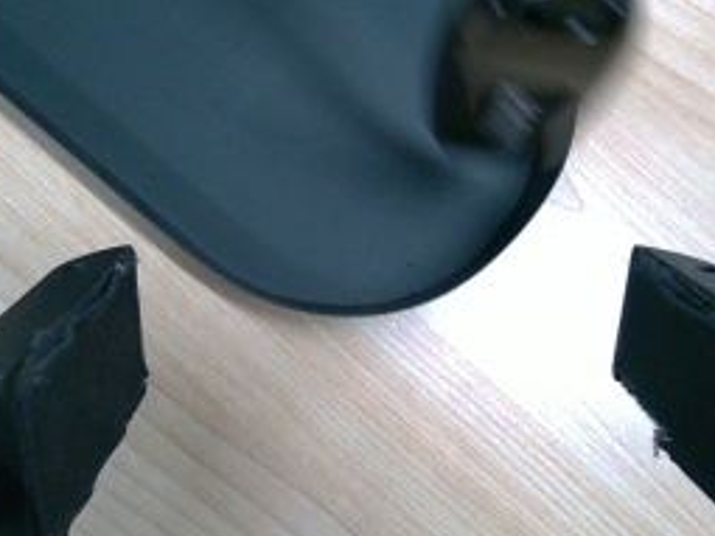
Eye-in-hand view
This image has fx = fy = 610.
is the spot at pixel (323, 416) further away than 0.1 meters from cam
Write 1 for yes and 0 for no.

1

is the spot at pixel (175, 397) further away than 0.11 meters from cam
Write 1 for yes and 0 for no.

1

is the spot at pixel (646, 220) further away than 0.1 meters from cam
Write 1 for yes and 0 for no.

1

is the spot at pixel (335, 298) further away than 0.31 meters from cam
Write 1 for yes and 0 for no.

0

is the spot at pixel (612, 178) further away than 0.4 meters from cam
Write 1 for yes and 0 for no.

0

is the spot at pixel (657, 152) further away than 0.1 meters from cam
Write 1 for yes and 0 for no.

1

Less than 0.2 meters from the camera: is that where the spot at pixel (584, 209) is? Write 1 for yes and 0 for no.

0

